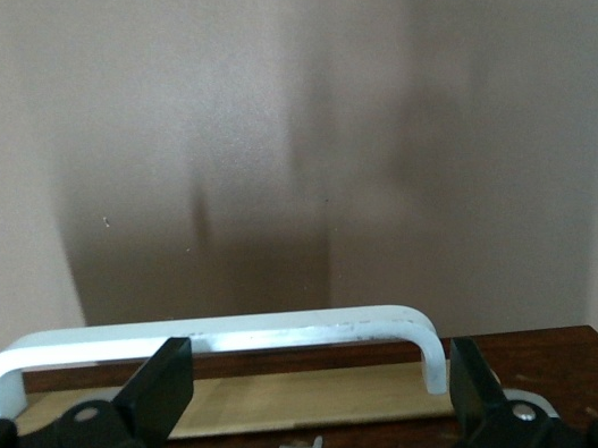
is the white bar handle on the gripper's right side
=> No.
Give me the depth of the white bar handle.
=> 15.3 cm.
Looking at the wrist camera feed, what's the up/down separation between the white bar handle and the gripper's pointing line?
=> Up 1.1 cm.
